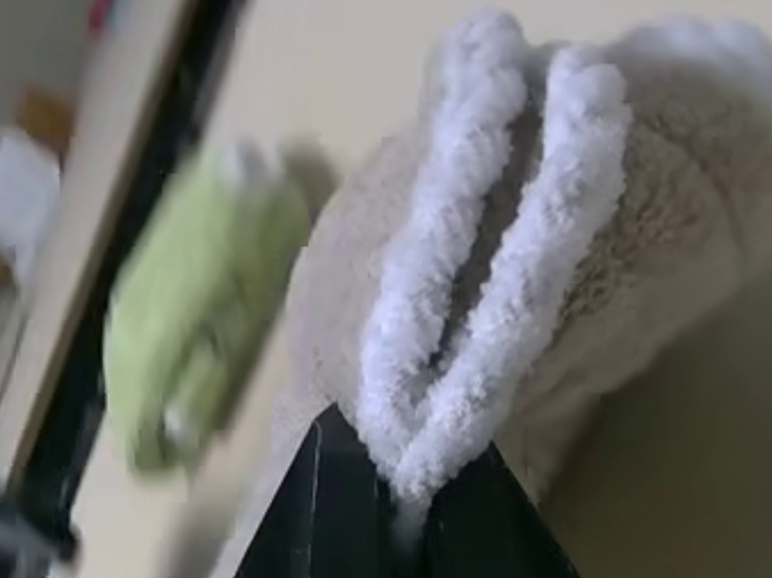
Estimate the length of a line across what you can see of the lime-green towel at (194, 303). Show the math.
True span ≈ 16.4 cm
Edge pixels: (126, 456), (262, 152)
Span in the image = √((262 - 126)² + (456 - 152)²) = 333 px
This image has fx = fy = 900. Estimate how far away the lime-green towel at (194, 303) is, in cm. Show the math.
Depth = focal length · true span / span in the image = 900 · 16.4 / 333 = 44.3 cm
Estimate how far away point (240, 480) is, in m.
0.40
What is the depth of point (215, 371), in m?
0.43
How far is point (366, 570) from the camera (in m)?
0.09
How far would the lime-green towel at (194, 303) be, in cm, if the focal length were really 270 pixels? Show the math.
Depth = focal length · true span / span in the image = 270 · 16.4 / 333 = 13.3 cm
